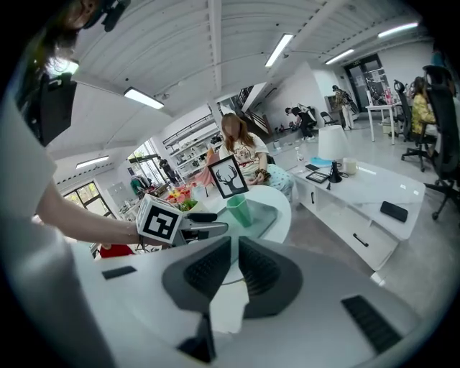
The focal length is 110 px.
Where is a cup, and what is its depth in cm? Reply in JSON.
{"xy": [238, 210], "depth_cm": 30.4}
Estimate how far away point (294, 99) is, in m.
3.523
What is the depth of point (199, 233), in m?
0.217
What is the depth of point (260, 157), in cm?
97.9
